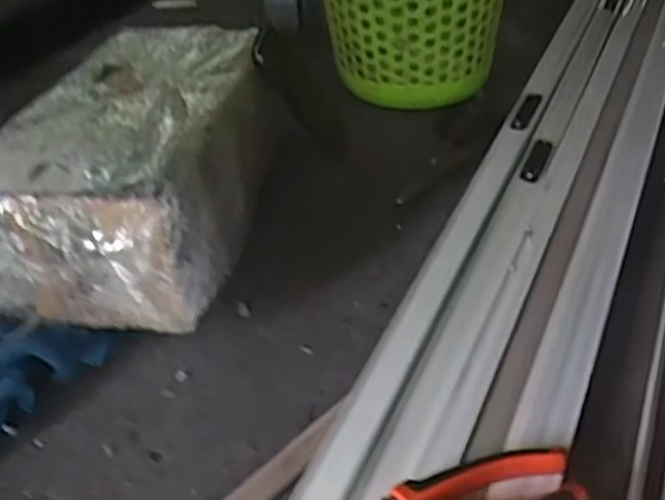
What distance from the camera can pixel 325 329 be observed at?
622 mm

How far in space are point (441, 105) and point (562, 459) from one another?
52.7 cm

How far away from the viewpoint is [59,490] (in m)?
0.51

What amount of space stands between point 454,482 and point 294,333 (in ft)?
0.67

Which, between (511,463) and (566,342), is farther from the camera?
(566,342)

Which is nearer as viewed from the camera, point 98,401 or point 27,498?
point 27,498

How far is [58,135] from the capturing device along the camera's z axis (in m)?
0.62

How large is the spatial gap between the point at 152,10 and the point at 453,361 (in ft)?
2.75

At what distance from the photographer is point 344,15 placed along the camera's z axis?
33.88 inches

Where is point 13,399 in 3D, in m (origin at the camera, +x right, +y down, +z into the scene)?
(-0.212, 0.100, 0.548)

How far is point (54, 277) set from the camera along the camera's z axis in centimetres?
56.1

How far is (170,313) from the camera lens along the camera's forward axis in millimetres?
574

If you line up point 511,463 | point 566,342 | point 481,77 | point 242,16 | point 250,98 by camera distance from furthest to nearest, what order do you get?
point 242,16 > point 481,77 > point 250,98 > point 566,342 > point 511,463

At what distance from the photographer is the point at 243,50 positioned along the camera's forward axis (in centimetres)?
76.3

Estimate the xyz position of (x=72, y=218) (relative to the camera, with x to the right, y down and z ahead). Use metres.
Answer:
(-0.173, -0.021, 0.546)

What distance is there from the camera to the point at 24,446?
0.55 m

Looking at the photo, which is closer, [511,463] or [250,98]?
[511,463]

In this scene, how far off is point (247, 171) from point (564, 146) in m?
0.31

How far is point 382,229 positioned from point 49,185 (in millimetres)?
292

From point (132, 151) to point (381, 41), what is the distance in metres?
0.36

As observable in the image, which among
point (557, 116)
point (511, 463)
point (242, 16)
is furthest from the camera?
point (242, 16)

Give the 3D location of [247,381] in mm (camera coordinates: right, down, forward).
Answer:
(-61, 95, 575)

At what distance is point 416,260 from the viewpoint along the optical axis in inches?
26.48
